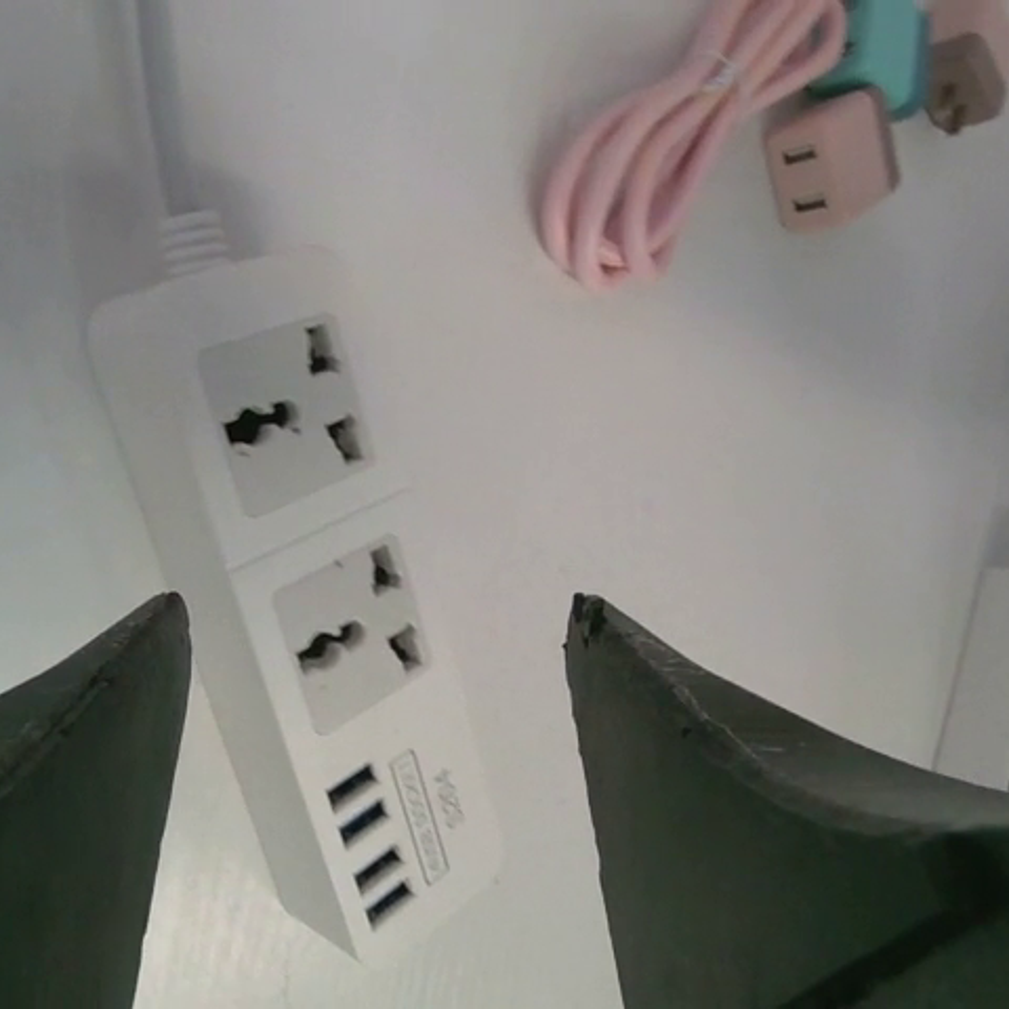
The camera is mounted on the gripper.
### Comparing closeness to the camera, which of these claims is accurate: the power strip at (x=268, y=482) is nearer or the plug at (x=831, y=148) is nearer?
the power strip is nearer

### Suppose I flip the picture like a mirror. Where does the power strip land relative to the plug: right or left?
right

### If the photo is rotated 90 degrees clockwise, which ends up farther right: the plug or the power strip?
the plug

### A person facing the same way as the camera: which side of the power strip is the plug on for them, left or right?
right

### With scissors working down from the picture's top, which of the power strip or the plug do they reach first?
the plug

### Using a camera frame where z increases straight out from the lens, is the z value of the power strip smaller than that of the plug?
yes

